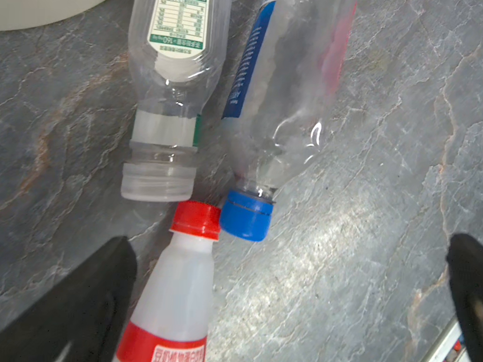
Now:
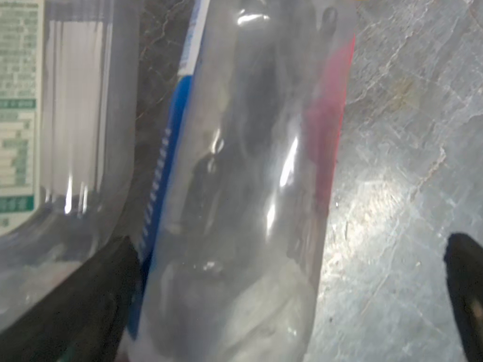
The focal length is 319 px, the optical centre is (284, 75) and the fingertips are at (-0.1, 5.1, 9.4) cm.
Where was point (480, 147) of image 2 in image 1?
[423, 101]
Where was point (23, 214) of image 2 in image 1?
[197, 50]
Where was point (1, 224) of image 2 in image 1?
[187, 52]
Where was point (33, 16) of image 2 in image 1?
out of view
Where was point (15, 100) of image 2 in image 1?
out of view
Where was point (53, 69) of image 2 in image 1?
out of view
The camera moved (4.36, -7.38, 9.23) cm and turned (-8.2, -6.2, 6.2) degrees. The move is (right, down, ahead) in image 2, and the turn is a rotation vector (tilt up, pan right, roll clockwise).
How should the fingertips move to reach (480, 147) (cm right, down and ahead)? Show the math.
In image 1: (423, 101)
Lens distortion: small
Without the rotation = (423, 101) rotated by (8.2, 6.2, -6.2) degrees = (466, 37)
Parallax in y = 37 - 147 = -110 px
Pixels from centre = 37 - 75 = -38 px
Depth = (focal length * move down - pixels from centre * move ahead) / parallax = (319 * (-7.38) - (-38) * 9.23) / (-110) = (-2354.22 - (-350.74)) / (-110) = -2003.48 / (-110) = 18.2 cm
Right of the camera ~ 11.2 cm
Down from the camera ~ 3.9 cm
From the fingertips = (right, down, depth) - fingertips = (11.2, 3.9, 18.2) - (-0.1, 5.1, 9.4) = (11.3, -1.2, 8.8) cm
Between the fingers? no
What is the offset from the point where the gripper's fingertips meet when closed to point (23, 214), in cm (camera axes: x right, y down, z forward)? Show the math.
In image 1: (197, 50)
Lens distortion: small
Without the rotation = (197, 50) rotated by (8.2, 6.2, -6.2) degrees = (227, 12)
Parallax in x = 227 - 23 = 204 px
Pixels from centre = 227 - 284 = -57 px
Depth = (focal length * move right - pixels from centre * move ahead) / parallax = (319 * 4.36 - (-57) * 9.23) / 204 = (1390.84 - (-526.11)) / 204 = 1916.95 / 204 = 9.4 cm
Right of the camera ~ -7.7 cm
Down from the camera ~ 3.9 cm
From the fingertips = (right, down, depth) - fingertips = (-7.7, 3.9, 9.4) - (-0.1, 5.1, 9.4) = (-7.6, -1.2, 0.0) cm
Between the fingers? no
